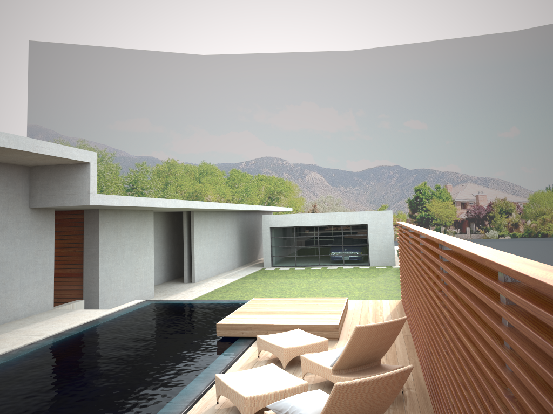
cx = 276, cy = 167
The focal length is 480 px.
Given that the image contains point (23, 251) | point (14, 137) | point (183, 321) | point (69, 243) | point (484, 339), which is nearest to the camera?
point (484, 339)

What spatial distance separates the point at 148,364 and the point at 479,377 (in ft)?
17.4

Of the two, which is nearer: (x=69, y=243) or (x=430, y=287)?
(x=430, y=287)

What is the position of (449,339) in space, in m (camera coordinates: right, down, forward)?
(1.20, 1.20, 3.31)

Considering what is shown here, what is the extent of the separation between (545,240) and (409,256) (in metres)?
45.4

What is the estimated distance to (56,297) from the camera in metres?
13.5

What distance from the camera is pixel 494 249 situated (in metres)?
2.43

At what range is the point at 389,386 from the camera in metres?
3.46

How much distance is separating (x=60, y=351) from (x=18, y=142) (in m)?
3.58

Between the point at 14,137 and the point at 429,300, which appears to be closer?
the point at 429,300

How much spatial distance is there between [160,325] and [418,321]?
502 centimetres

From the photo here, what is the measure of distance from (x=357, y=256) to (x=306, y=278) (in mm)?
5386

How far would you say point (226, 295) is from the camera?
16.1 meters

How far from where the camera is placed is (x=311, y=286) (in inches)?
694

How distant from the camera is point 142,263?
15.5 m

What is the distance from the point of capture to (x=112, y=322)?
9429 mm

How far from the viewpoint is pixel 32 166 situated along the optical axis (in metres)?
10.6

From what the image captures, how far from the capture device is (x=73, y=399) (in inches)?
211

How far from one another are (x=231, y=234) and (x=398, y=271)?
874cm

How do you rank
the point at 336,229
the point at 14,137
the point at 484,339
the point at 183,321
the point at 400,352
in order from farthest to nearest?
the point at 336,229 → the point at 183,321 → the point at 14,137 → the point at 400,352 → the point at 484,339

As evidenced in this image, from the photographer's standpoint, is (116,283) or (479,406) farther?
(116,283)

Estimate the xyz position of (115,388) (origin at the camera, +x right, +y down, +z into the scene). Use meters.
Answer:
(-1.91, 2.63, 5.65)

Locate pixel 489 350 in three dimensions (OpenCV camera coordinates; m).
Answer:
(0.96, 0.83, 2.15)
